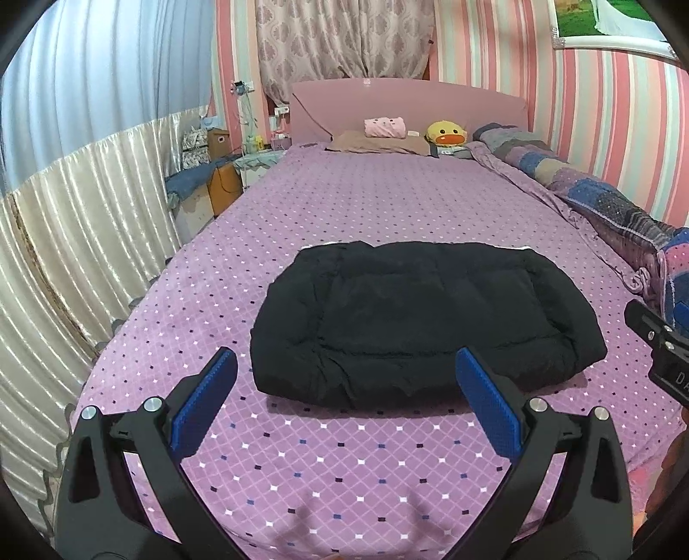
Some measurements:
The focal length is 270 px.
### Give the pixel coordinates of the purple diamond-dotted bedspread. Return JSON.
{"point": [388, 207]}

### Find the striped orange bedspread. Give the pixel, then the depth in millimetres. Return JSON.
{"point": null, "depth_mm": null}

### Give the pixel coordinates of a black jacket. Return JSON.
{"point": [424, 325]}

